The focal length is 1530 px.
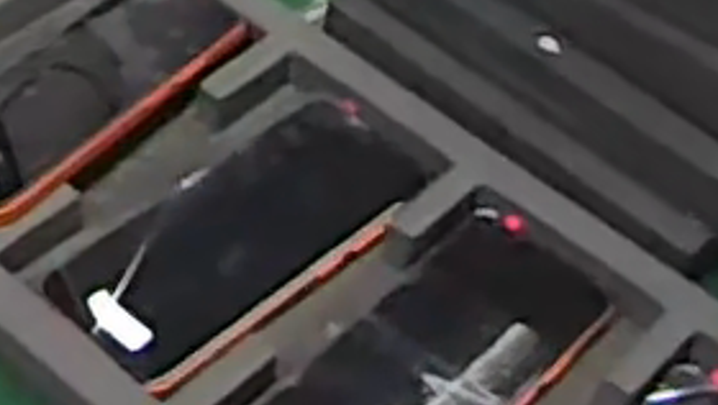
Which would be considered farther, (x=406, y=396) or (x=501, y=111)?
(x=501, y=111)

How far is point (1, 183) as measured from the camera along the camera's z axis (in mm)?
653

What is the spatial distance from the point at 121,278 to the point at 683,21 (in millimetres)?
267

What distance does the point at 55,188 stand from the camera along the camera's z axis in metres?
0.66

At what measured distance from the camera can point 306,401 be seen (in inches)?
24.28

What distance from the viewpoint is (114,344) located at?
2.040 ft

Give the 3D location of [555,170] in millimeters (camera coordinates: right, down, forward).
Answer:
(91, -15, 713)

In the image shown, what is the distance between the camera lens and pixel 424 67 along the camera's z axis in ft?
2.43

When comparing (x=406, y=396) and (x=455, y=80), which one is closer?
(x=406, y=396)

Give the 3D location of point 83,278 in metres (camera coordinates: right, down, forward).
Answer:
(-0.115, 0.032, 0.637)

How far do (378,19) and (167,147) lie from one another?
0.411 ft

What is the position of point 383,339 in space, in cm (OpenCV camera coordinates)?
(1.0, 5.9, 65.1)

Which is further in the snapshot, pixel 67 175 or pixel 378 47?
pixel 378 47

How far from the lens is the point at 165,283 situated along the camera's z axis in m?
0.65

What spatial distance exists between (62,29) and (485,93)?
0.684 ft

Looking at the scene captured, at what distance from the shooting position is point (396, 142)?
0.71 m

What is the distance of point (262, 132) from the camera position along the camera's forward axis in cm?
70.9

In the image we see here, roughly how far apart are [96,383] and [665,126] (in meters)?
0.28

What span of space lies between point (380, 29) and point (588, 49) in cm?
11.0

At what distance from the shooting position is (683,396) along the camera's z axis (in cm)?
63.0

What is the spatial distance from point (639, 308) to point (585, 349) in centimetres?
3.2
